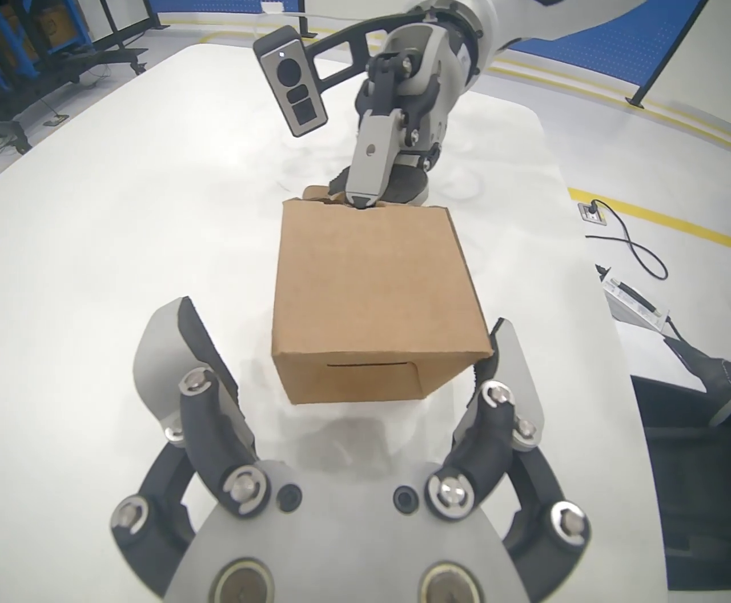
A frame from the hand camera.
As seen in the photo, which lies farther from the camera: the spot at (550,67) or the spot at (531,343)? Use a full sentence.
Of the two, the spot at (550,67) and the spot at (531,343), the farther is the spot at (550,67).
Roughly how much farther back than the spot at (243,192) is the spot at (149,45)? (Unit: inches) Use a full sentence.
The camera's distance to the spot at (149,45) is greater than its distance to the spot at (243,192) by 73.3 in.
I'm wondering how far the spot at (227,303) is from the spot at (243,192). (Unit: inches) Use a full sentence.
Between the spot at (243,192) and the spot at (227,303), the distance is 4.8 in.
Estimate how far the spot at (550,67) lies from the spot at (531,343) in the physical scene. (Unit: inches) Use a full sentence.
A straight line from the spot at (531,343) to the spot at (550,67) would be 128.2 in long.
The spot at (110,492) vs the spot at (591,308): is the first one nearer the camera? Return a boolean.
True
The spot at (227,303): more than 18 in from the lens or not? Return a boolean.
False
